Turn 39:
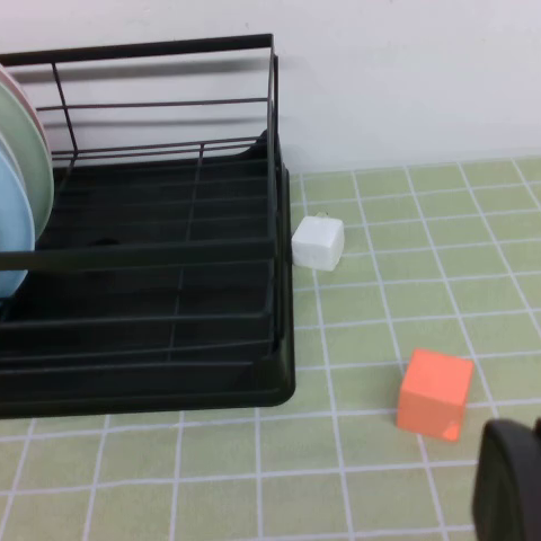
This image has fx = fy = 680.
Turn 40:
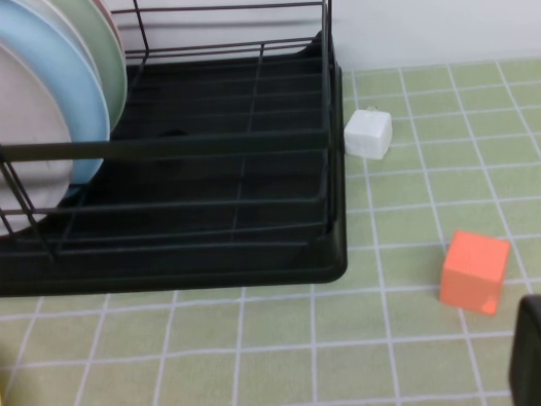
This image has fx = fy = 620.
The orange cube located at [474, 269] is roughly 0.039 meters across.
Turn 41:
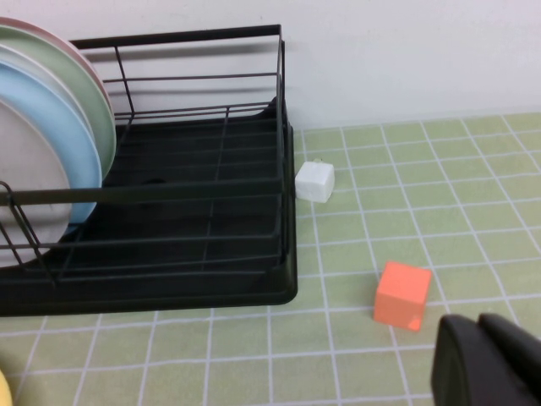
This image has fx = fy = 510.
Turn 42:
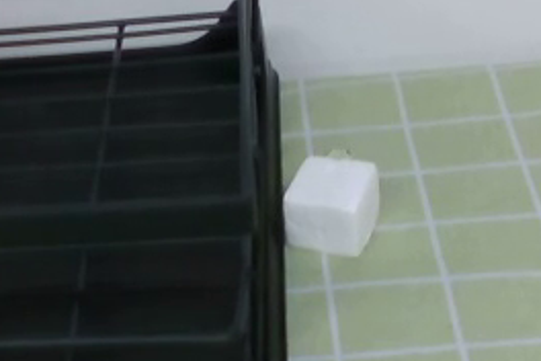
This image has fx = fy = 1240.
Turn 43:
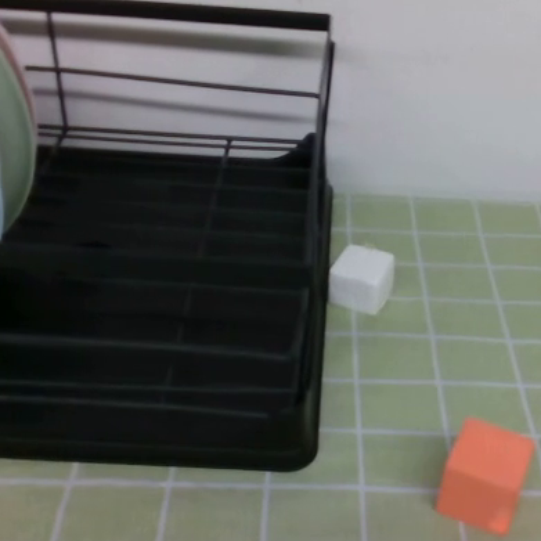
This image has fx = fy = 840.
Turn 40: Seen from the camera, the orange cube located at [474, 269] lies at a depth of 0.411 meters.
